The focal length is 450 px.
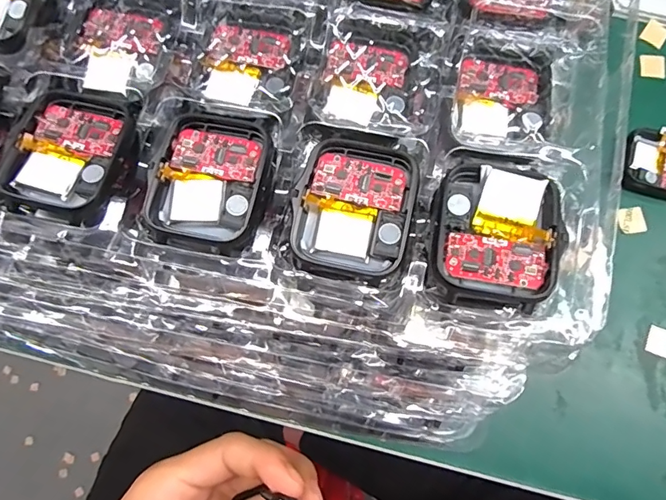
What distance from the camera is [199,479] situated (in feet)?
0.68

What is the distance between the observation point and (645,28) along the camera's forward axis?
0.968 feet

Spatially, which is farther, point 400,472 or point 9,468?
point 9,468

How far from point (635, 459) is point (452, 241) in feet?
0.66

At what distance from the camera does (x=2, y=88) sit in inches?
6.27

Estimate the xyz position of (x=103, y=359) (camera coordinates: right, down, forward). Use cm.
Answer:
(-11.1, 5.3, 21.8)

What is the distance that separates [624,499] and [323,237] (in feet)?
0.76

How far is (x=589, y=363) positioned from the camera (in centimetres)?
25.3

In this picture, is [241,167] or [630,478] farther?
[630,478]

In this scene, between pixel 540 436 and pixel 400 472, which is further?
pixel 400 472

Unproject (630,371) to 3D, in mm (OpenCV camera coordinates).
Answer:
(166, 68, 252)

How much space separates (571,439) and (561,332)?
136mm

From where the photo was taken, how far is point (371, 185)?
0.15 metres

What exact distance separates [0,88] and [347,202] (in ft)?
0.42

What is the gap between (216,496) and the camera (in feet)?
0.75

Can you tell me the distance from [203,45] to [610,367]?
26.3 centimetres

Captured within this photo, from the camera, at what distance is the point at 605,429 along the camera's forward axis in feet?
0.81

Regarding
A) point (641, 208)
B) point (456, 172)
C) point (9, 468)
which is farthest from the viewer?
point (9, 468)

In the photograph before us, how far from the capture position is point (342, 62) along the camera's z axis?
168 mm

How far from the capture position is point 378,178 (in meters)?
0.15

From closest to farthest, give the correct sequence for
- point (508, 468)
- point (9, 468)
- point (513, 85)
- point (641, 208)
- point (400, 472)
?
point (513, 85) < point (508, 468) < point (641, 208) < point (400, 472) < point (9, 468)

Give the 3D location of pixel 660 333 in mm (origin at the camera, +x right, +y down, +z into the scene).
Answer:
(186, 47, 255)

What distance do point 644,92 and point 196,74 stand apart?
0.902ft
